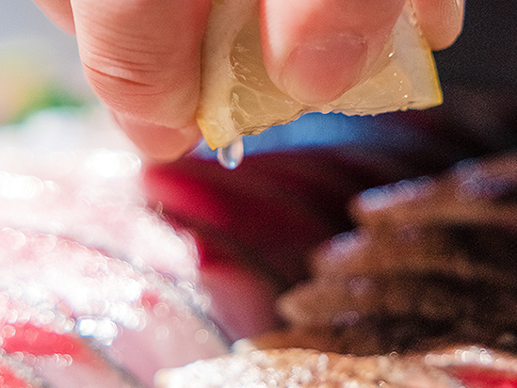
[request] So how far away from us is the food garnish @ (248, 72) in this picture?
[reply] 13.9 cm, roughly.
